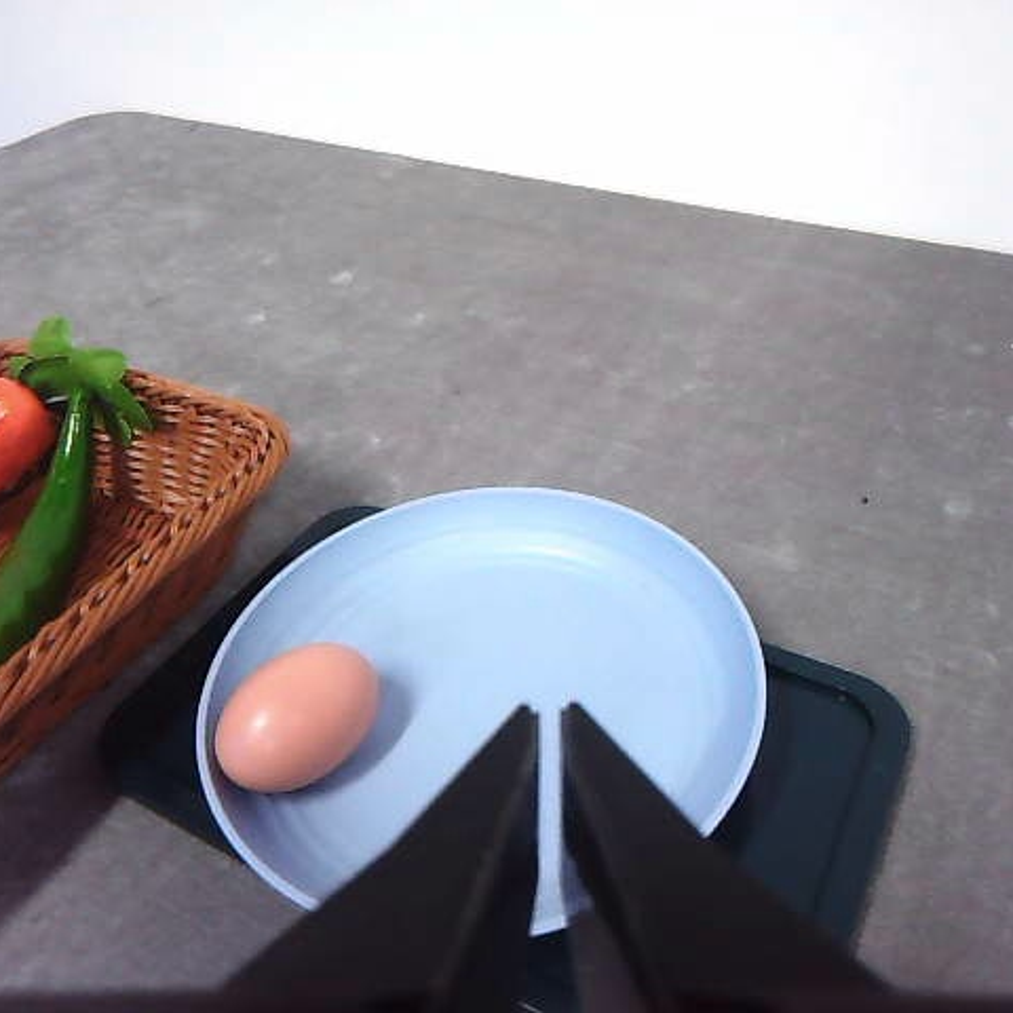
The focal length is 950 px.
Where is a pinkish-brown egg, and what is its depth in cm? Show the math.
Pixel: (296, 714)
Edge pixels: (233, 783), (361, 654)
Size in pixels = sqrt((361 - 233)^2 + (783 - 654)^2) = 182 px
Real size ≈ 5.8 cm
Distance from the camera = focal length * real size / size in pixels = 950 * 5.8 / 182 = 30.3 cm
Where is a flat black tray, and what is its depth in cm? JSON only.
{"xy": [836, 741], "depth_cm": 34.5}
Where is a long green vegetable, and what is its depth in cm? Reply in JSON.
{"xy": [20, 560], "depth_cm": 38.5}
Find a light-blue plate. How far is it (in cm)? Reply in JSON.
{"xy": [570, 615], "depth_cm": 38.6}
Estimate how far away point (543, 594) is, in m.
0.395
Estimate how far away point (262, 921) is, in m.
0.304
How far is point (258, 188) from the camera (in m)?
0.761
